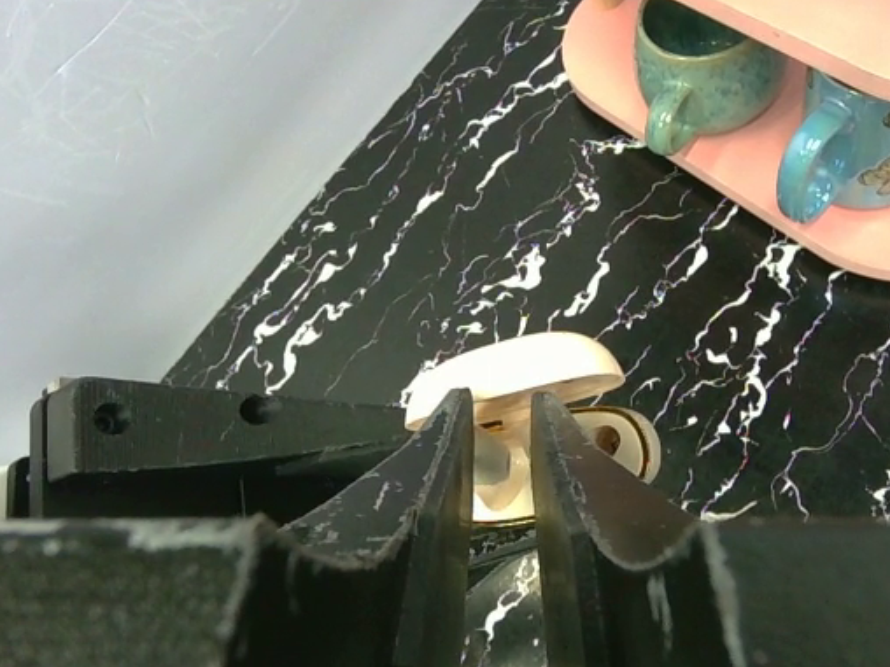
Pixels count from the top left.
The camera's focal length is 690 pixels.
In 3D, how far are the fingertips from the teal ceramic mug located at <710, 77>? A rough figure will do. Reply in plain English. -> The distance from the fingertips to the teal ceramic mug located at <710, 77> is 15 inches.
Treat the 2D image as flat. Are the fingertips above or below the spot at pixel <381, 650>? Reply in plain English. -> The fingertips appear above the spot at pixel <381, 650> in the 2D image.
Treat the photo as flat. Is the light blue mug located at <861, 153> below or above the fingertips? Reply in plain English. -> In the photo, the light blue mug located at <861, 153> is above the fingertips.
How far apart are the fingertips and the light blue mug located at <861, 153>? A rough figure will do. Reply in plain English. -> Distance from the fingertips to the light blue mug located at <861, 153>: 13 inches.
